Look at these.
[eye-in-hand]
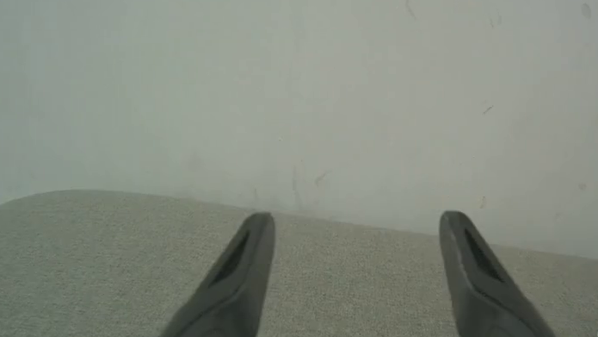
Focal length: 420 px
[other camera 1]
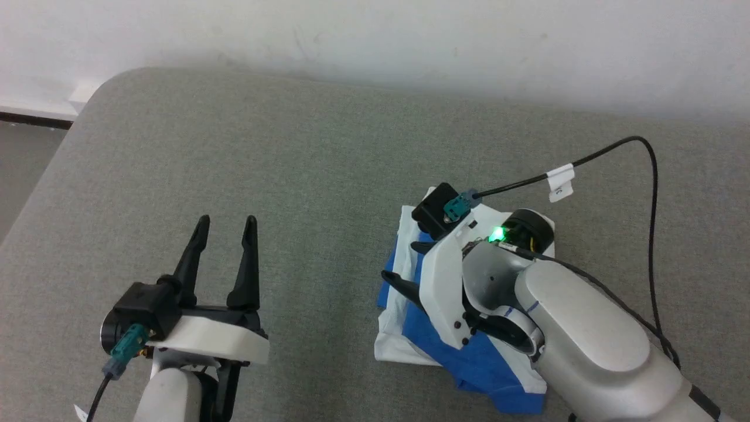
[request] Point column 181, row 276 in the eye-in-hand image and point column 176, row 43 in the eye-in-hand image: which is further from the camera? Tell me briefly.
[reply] It would be point column 176, row 43 in the eye-in-hand image.
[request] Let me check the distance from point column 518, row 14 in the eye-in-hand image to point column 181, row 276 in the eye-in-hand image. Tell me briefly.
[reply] roughly 44.5cm
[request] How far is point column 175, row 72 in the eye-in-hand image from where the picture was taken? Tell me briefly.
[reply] Roughly 58.2cm.
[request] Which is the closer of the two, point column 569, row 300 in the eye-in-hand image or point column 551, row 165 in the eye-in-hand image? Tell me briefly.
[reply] Point column 569, row 300 in the eye-in-hand image.
